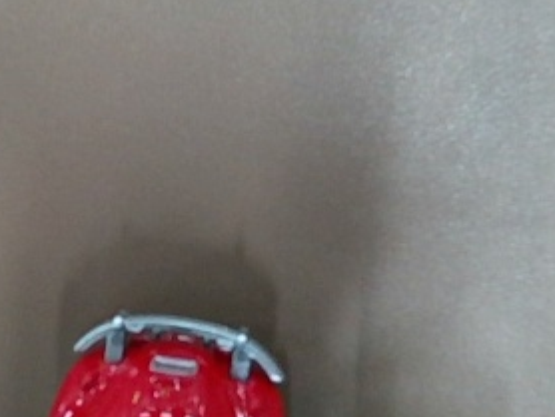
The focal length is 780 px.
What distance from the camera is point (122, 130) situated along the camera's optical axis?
0.151 meters

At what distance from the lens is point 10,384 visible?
15.5 cm

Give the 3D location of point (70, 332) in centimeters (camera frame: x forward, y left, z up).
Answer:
(15.5, 4.2, -2.5)

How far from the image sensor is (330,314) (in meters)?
0.154

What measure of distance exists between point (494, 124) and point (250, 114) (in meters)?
0.046

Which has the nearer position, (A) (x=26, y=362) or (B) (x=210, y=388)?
(B) (x=210, y=388)

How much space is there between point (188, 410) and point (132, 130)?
0.182ft

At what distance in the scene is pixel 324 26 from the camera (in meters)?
0.149

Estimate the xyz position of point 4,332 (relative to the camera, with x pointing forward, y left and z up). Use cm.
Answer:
(15.4, 5.6, -2.6)

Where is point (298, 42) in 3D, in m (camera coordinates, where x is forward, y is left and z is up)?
(0.149, -0.004, 0.032)

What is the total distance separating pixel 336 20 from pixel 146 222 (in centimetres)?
5.3

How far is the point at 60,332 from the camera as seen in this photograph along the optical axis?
0.507ft

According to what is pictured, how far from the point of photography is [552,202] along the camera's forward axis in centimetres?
15.2

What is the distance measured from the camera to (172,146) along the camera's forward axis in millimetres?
151

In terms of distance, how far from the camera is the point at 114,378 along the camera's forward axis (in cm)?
13.5

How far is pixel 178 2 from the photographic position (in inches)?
5.84

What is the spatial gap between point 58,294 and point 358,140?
0.067m

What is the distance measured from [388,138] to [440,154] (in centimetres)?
1.0
